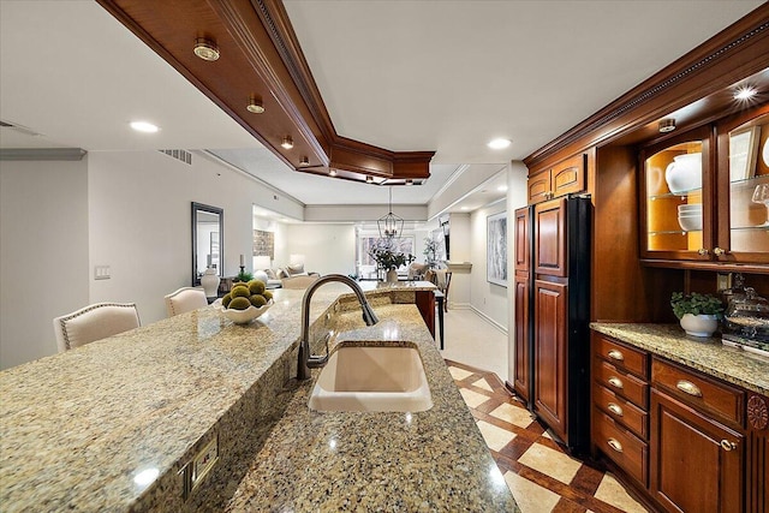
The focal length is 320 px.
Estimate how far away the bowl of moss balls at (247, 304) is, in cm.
152.1
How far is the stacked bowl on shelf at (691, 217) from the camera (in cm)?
178.3
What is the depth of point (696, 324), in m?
1.739
